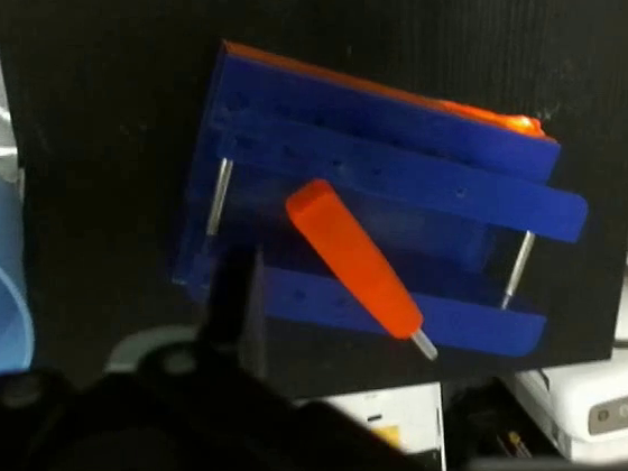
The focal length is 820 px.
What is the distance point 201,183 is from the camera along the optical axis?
1.394 ft

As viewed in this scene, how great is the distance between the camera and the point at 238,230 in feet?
1.430

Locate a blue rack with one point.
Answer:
(409, 174)

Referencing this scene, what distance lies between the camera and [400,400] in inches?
48.35

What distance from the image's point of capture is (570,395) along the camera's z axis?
1.306m
